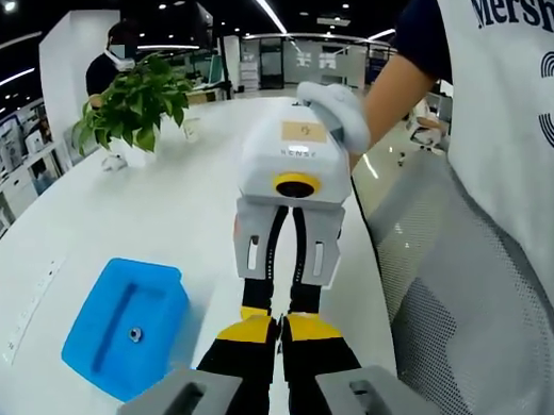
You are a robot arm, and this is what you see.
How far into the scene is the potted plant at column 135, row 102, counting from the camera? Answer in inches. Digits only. 17.2
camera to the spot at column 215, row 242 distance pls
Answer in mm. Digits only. 349
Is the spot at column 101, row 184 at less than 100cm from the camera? Yep
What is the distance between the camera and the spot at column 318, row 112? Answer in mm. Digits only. 134
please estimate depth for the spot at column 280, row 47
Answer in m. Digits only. 5.142
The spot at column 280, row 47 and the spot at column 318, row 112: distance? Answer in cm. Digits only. 669.0
